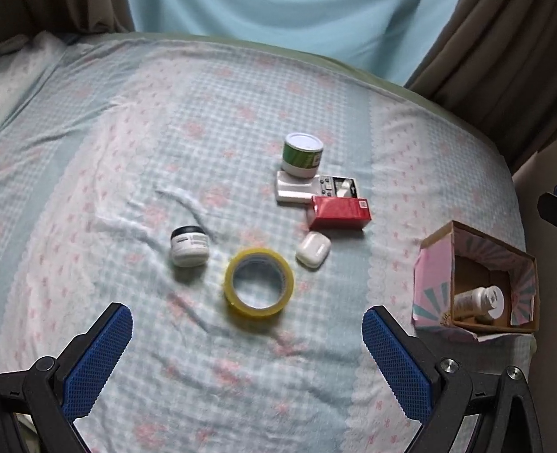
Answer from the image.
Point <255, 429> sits 0.307 meters from the camera.
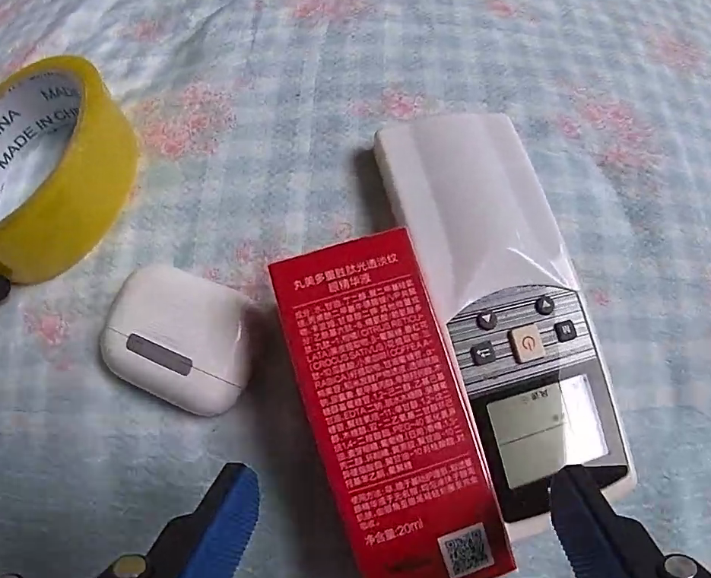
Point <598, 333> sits 0.158 meters from the camera.
